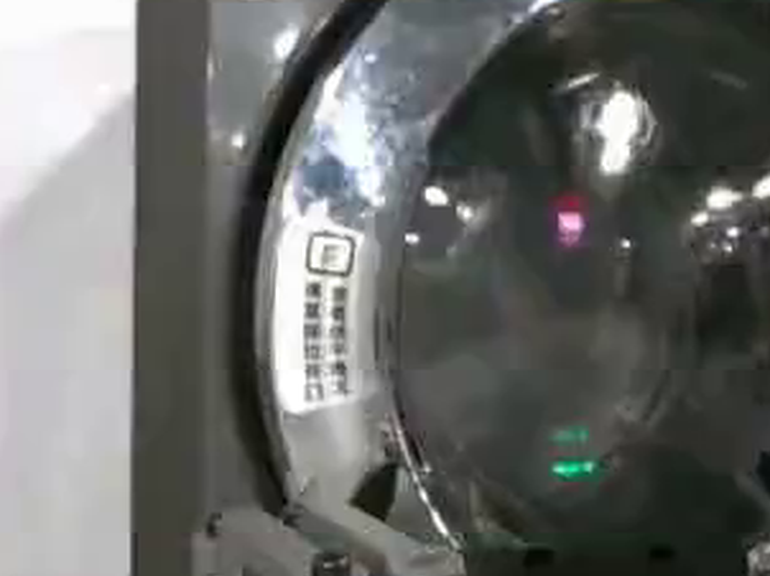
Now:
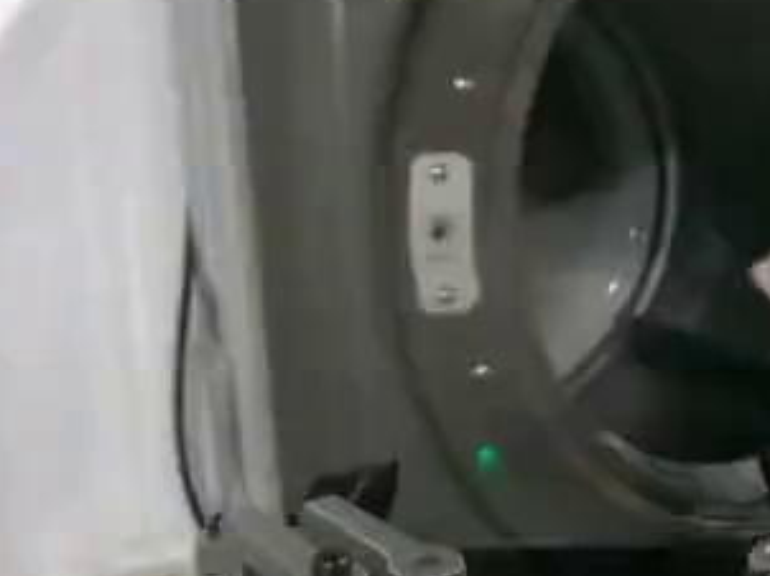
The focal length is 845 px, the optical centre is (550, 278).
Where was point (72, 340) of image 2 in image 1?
[110, 405]
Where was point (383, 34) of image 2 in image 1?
[249, 136]
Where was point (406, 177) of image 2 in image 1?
[259, 257]
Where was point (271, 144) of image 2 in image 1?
[148, 223]
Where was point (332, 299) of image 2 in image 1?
[182, 359]
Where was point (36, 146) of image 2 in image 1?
[102, 233]
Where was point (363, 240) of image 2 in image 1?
[214, 310]
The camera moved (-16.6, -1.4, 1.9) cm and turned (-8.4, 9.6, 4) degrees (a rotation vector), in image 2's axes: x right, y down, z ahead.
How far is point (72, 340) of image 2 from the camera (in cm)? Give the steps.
Same point in image 1: (110, 405)
Lens distortion: small
Corrected for the turn = (110, 405) rotated by (8.4, -9.6, -4) degrees = (-74, 325)
Disparity in x = -74 − 72 = -146 px
Pixels from centre = -74 − 550 = -624 px
Depth = (focal length × move right − pixels from centre × move ahead) / disparity = (845 × (-16.6) − (-624) × 1.9) / (-146) = (-14027 − (-1185.6)) / (-146) = -12841.4 / (-146) = 88.0 cm
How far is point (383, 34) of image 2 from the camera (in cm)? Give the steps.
Same point in image 1: (249, 136)
Lens distortion: small
Corrected for the turn = (249, 136) rotated by (8.4, -9.6, -4) degrees = (47, 16)
Disparity in x = 47 − 383 = -336 px
Pixels from centre = 47 − 550 = -503 px
Depth = (focal length × move right − pixels from centre × move ahead) / disparity = (845 × (-16.6) − (-503) × 1.9) / (-336) = (-14027 − (-955.7)) / (-336) = -13071.3 / (-336) = 38.9 cm
